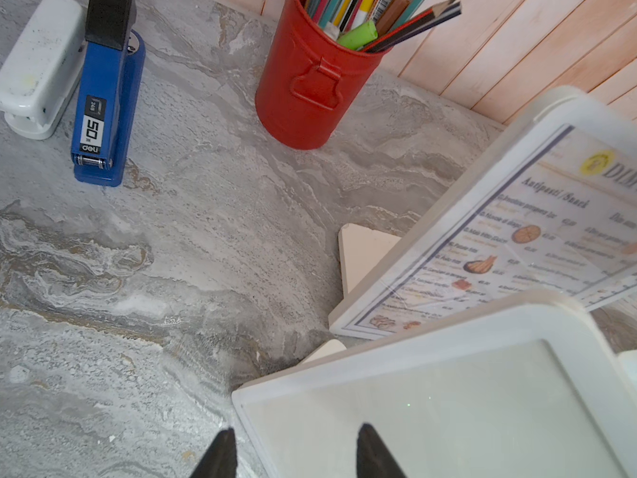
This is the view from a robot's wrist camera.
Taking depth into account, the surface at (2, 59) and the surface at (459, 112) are 51.5 centimeters apart.
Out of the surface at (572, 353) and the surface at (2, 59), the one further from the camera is the surface at (2, 59).
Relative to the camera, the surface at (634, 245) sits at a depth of 21.3 centimeters.
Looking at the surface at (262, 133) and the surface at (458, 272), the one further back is the surface at (262, 133).
